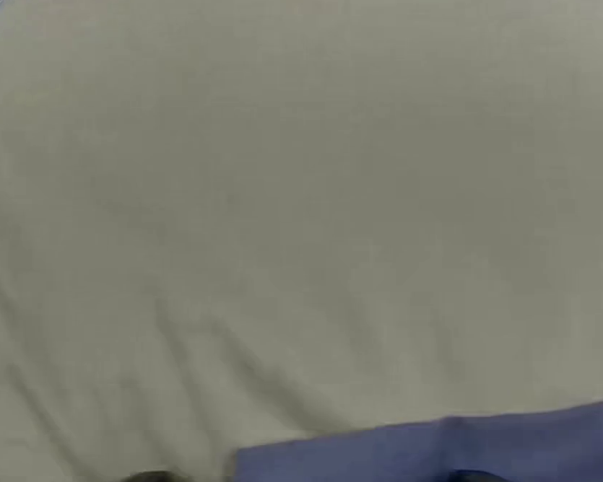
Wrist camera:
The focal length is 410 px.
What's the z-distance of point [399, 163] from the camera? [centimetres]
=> 17.9
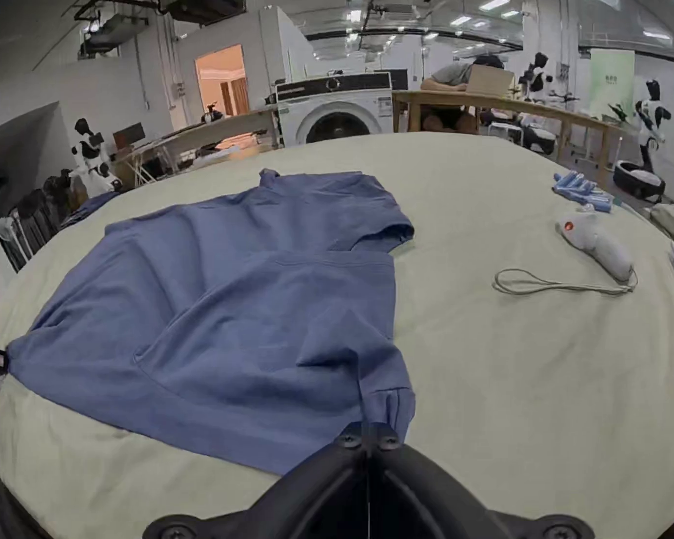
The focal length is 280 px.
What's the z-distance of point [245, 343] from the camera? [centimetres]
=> 17.3
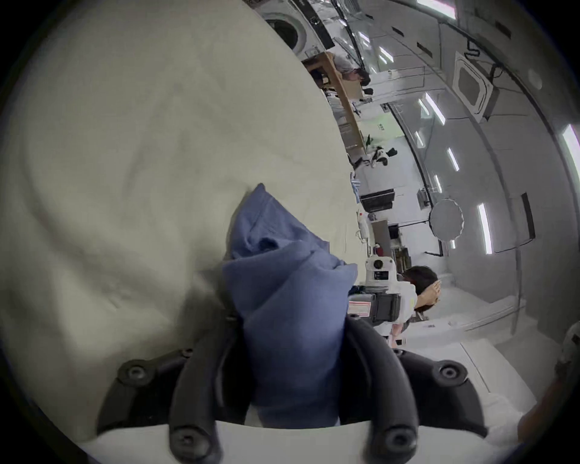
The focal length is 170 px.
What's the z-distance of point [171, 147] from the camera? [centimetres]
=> 7.2
